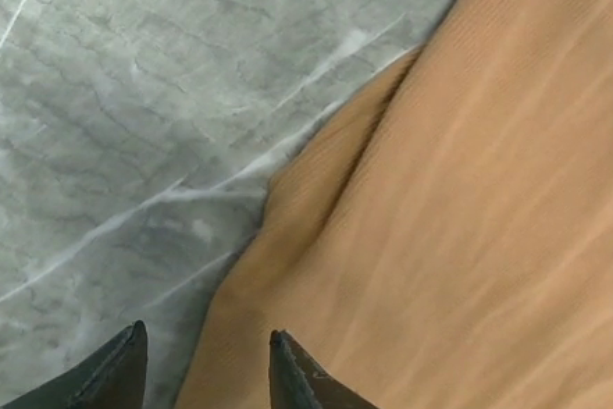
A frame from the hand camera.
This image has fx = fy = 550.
> how far to the tan-brown cloth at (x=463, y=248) from the fingertips
[inches] Tell me briefly.
Something like 4.7 in.
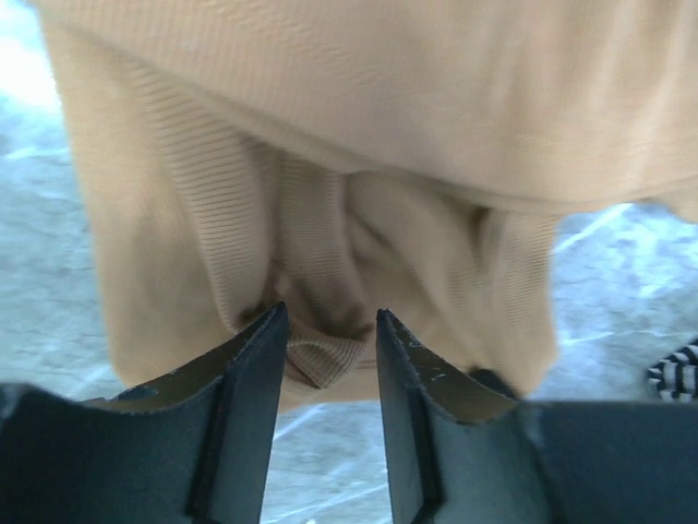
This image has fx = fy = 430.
> how far to the tan-brown cloth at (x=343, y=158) from the fingertips
[inches] Tell me briefly.
Something like 2.5 in.
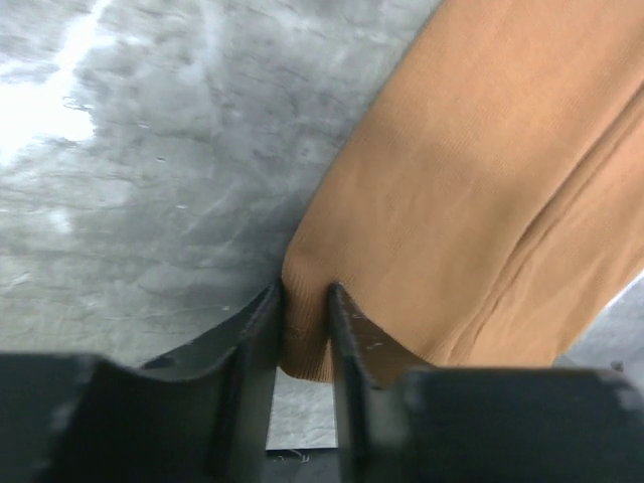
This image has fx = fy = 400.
> how far to the tan fabric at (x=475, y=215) from the fingertips
[inches] Tell me briefly.
Something like 3.0 in.
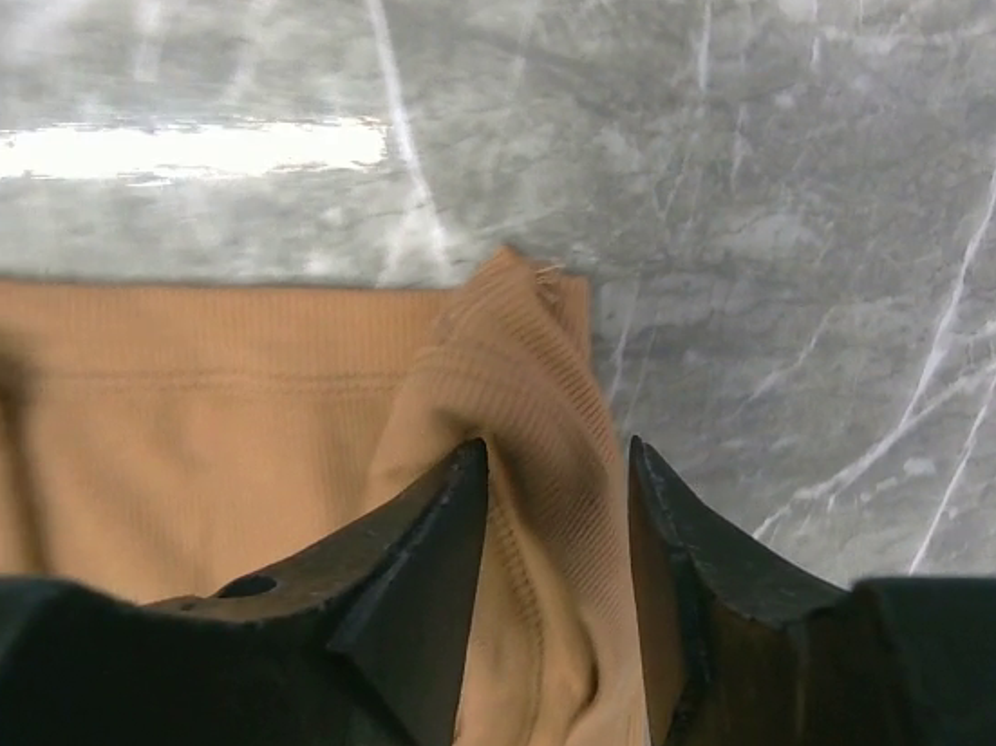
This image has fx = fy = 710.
> how far to the tan-brown cloth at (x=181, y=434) from the fingertips
[inches] Tell me briefly.
Something like 3.3 in.
